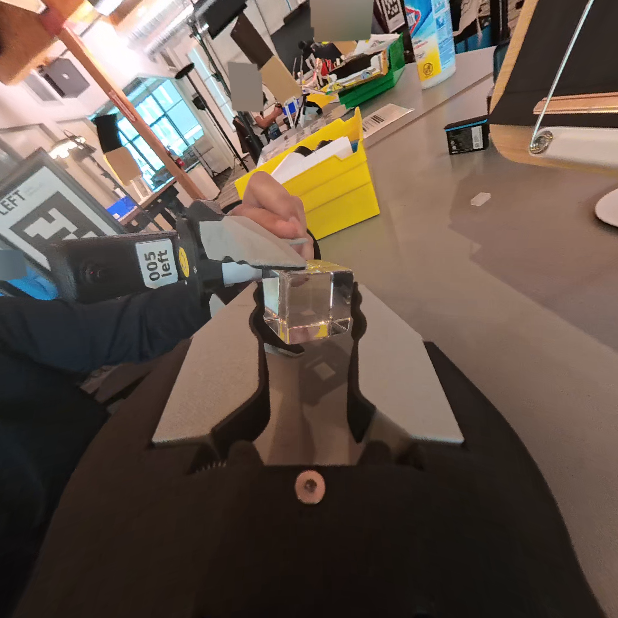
### How far is it from the grey table located at (501, 301) over to the wipes canister located at (435, 40)? Round it.
0.75 m

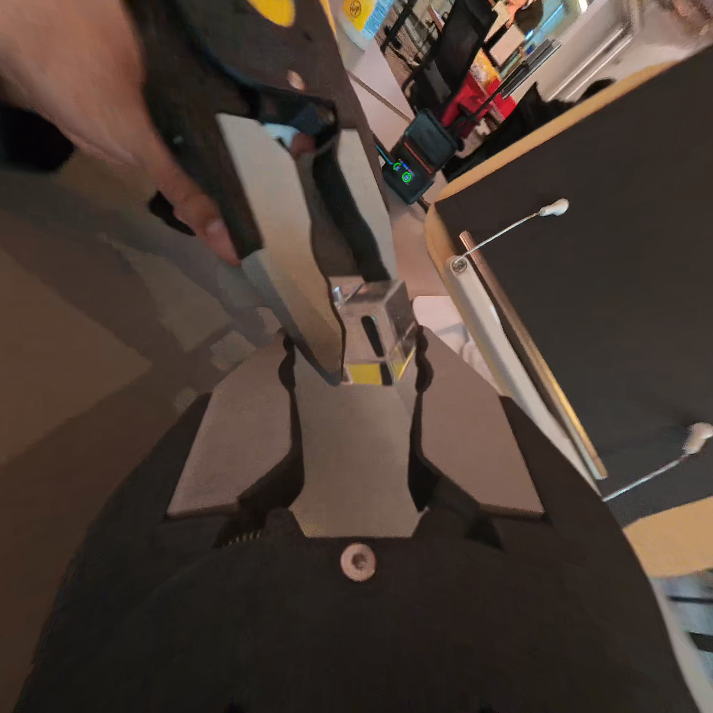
### How far is it from the cube located at (389, 320) over to the surface at (407, 7)? Round it.
2.12 m

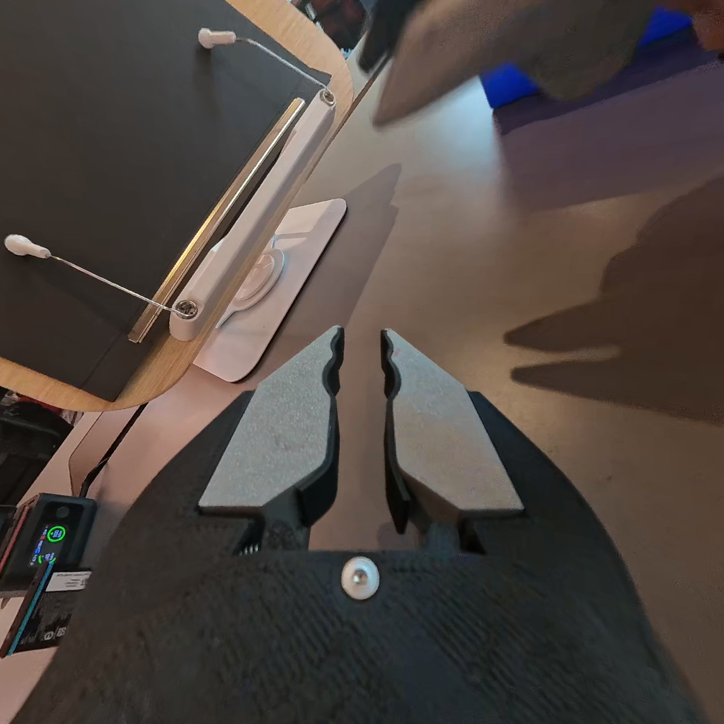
### How far is it from the surface at (222, 97) over to the brown table located at (496, 269)? Round it.
0.22 m

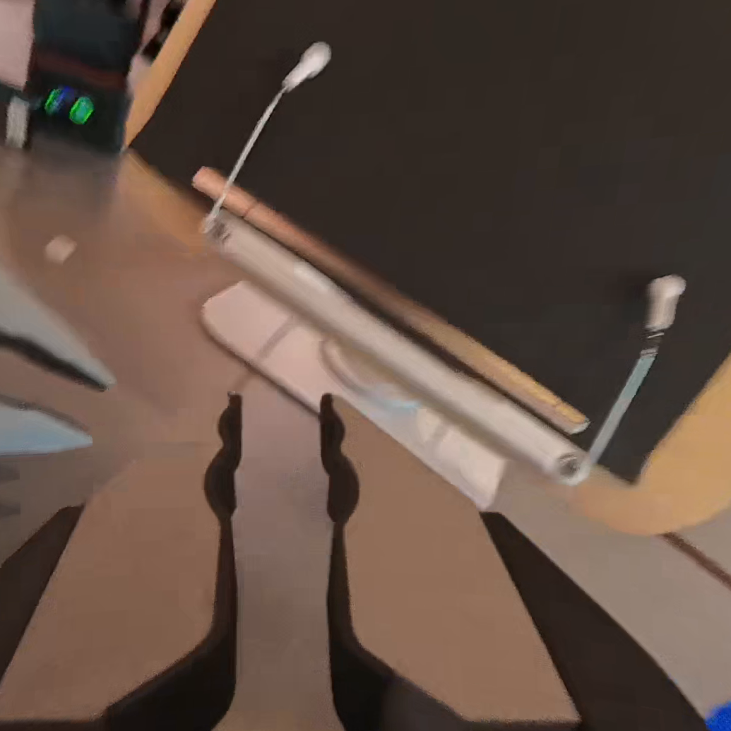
### How far is it from the surface at (188, 467) over to the surface at (333, 13)? Round it.
0.26 m

